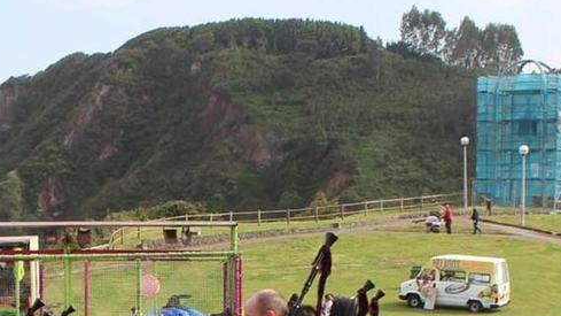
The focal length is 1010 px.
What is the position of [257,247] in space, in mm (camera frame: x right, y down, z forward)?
(-911, 3551, 40264)

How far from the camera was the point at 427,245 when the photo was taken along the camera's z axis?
128ft

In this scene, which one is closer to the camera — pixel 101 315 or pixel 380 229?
pixel 101 315

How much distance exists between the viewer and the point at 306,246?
131ft

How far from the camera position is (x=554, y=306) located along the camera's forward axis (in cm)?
2956

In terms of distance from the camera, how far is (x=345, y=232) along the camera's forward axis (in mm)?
44553

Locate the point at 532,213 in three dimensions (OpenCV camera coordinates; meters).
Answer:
(13.43, 2.92, 53.75)

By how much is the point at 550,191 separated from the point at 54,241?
147 ft

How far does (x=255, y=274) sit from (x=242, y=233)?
452 inches

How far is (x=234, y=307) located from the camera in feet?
40.5

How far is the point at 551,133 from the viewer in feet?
222

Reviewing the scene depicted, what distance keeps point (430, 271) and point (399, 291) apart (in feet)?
3.97

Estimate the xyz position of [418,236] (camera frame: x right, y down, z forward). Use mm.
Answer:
(5674, 3209, 41693)

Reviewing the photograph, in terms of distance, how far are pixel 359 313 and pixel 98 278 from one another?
18782 millimetres

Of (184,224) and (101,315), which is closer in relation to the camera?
(184,224)

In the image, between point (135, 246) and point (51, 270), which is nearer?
point (51, 270)

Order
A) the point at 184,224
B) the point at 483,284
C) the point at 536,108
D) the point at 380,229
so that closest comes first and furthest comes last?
1. the point at 184,224
2. the point at 483,284
3. the point at 380,229
4. the point at 536,108

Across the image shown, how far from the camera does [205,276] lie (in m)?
15.4

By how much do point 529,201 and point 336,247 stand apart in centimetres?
3038

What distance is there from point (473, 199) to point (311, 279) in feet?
182

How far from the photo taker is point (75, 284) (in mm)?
24334

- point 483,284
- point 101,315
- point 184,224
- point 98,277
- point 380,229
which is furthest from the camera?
point 380,229

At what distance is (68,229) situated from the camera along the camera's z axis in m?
15.4
